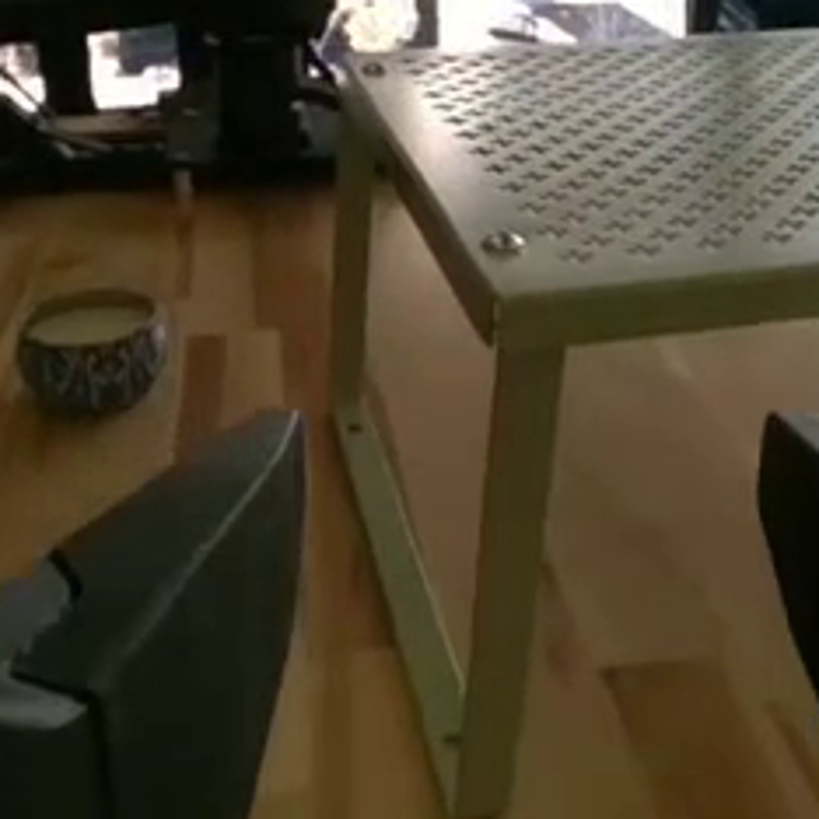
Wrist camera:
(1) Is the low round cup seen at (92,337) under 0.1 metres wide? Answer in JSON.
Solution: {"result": true}
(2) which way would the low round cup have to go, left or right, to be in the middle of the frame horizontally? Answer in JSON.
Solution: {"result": "right"}
